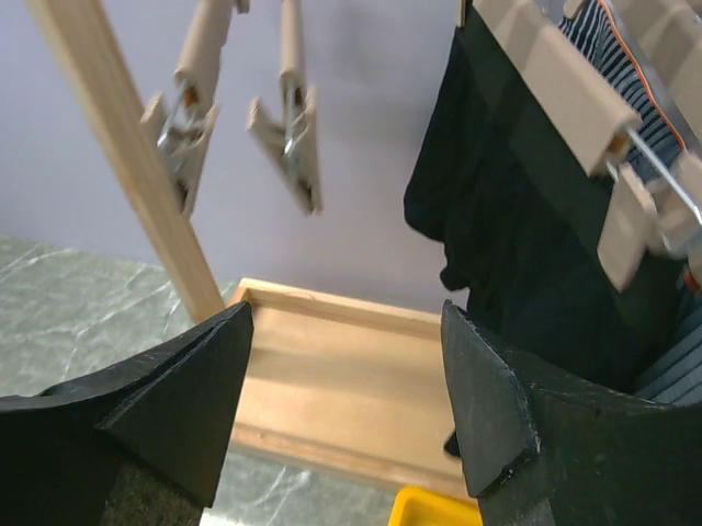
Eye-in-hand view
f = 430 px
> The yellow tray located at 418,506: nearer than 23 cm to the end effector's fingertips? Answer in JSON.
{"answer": false}
